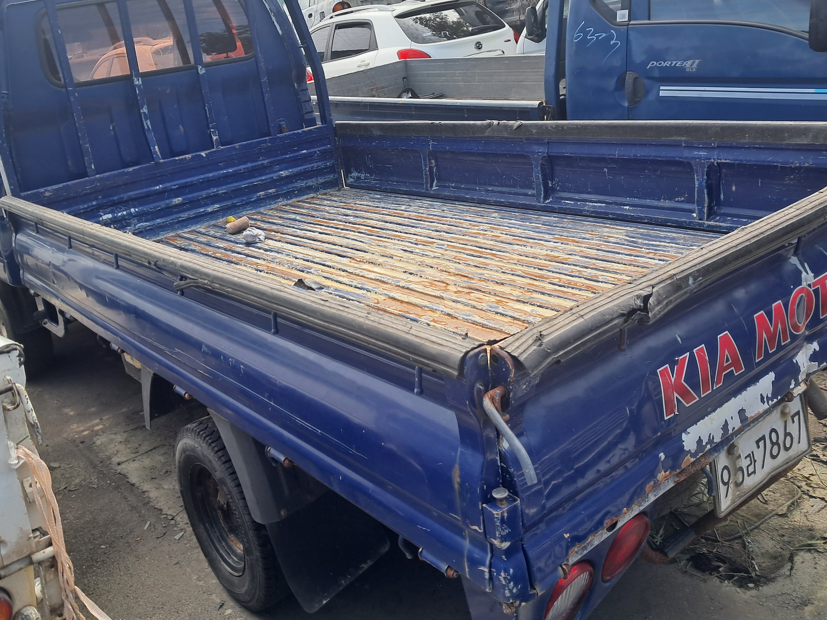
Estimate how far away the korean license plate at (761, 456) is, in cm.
165.1
